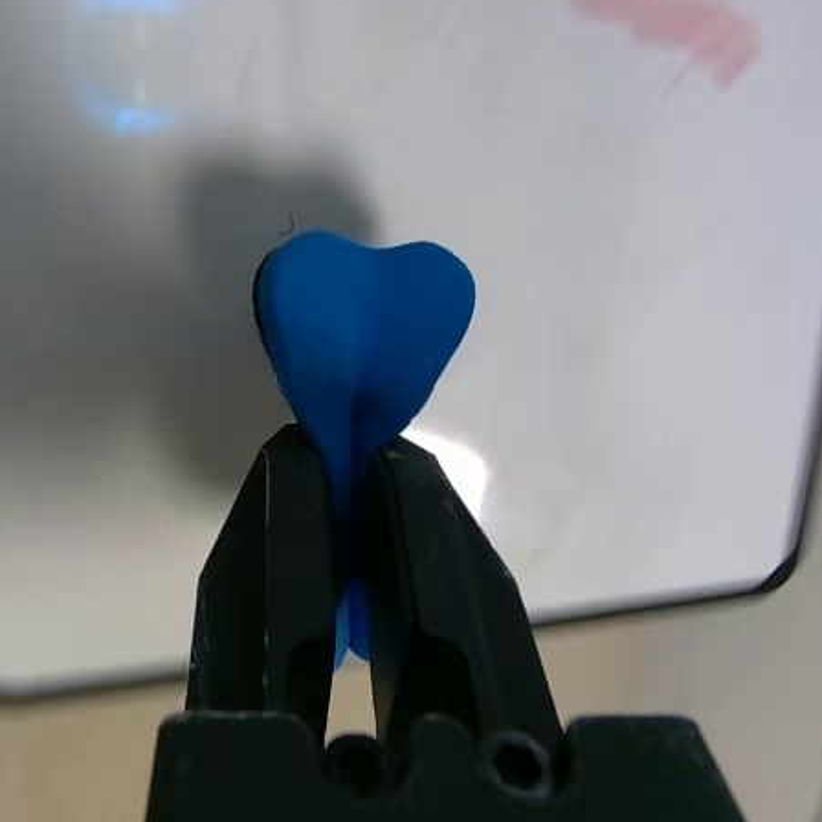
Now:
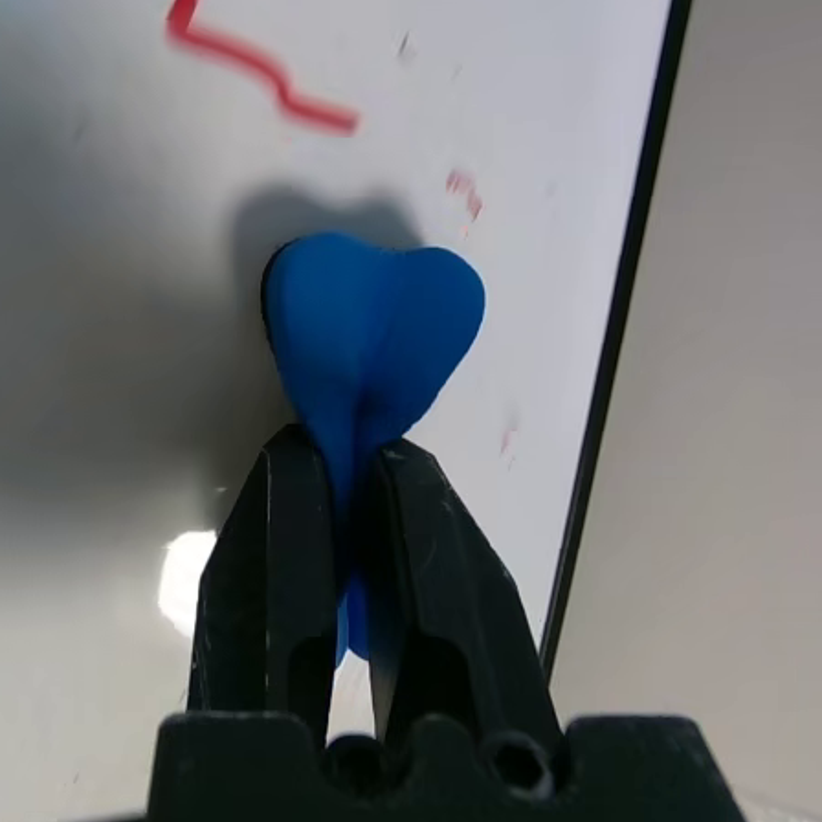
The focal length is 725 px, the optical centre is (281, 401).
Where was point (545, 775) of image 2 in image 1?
on the gripper
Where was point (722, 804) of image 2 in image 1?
on the gripper
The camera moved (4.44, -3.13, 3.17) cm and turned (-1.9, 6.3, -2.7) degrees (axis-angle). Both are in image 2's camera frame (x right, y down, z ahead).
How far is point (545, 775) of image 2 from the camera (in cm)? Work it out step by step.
In image 1: it moves with the camera, so can't triangulate
Depth by eye ≈ 6.1 cm
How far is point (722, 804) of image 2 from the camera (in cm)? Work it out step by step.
In image 1: it moves with the camera, so can't triangulate
Depth by eye ≈ 6.0 cm
